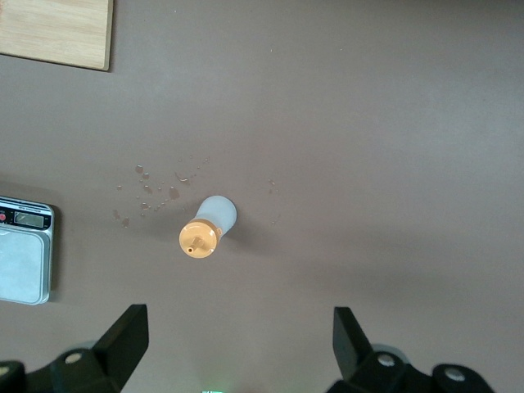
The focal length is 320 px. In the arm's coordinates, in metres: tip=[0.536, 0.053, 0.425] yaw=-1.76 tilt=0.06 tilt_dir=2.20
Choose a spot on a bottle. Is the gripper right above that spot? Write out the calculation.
Bottle: at (205, 232)
Spot straight below the gripper: (265, 193)
Error right in the picture ≈ -0.080 m
Error up in the picture ≈ -0.031 m
Picture right, in the arm's axes = (cos(yaw), sin(yaw)) = (cos(-1.76), sin(-1.76)) = (-0.188, -0.982)
Picture up, in the arm's axes = (-sin(yaw), cos(yaw)) = (0.982, -0.188)
Move = error right × picture right + error up × picture up = -0.080 × (-0.188, -0.982) + (-0.031) × (0.982, -0.188) = (-0.015, 0.084) m
Target = tip + move = (0.536, 0.053) + (-0.015, 0.084) = (0.521, 0.137) m
Length of the move = √((-0.015)² + 0.084²) = 0.085 m
Lined up (within 0.02 m)? 0.085 ≥ 0.02, so no
